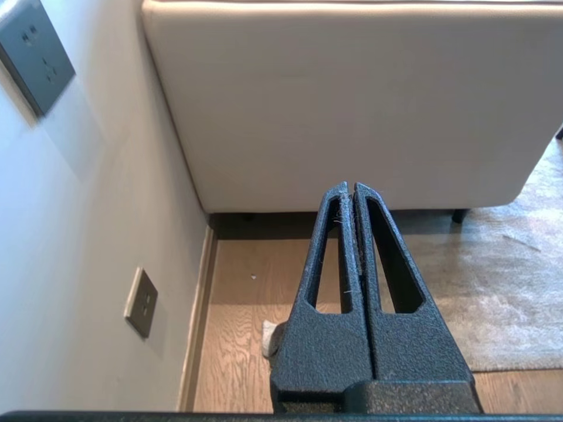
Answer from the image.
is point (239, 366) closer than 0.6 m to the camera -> nope
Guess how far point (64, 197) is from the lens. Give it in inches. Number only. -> 17.3
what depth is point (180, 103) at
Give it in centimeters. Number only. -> 76.2
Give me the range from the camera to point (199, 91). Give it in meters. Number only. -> 0.741
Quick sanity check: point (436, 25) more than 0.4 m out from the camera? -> yep
